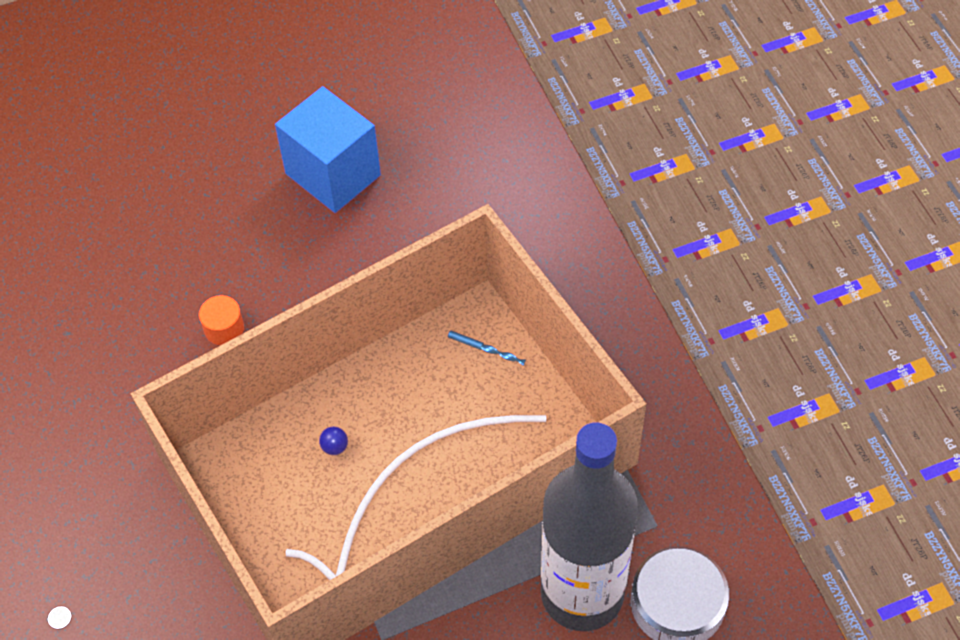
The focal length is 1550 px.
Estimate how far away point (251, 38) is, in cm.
176.4
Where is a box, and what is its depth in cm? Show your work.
Position in the image: (328, 149)
Edges: (286, 115), (371, 182)
Apparent size = sqrt((371 - 286)^2 + (182 - 115)^2) = 108 px
True size ≈ 11.6 cm
Distance from the camera = focal length * true size / apparent size = 1550 * 11.6 / 108 = 166.5 cm
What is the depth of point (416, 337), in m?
1.549
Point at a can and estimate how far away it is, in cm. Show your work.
Position in the image: (679, 595)
Edges: (631, 593), (728, 593)
Apparent size = 728 - 631 = 97 px
True size ≈ 8.5 cm
Distance from the camera = focal length * true size / apparent size = 1550 * 8.5 / 97 = 135.8 cm
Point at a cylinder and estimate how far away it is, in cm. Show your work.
Position in the image: (221, 319)
Edges: (202, 326), (240, 313)
Apparent size = sqrt((240 - 202)^2 + (326 - 313)^2) = 40 px
True size ≈ 3.9 cm
Distance from the camera = focal length * true size / apparent size = 1550 * 3.9 / 40 = 151.1 cm
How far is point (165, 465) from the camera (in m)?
1.462
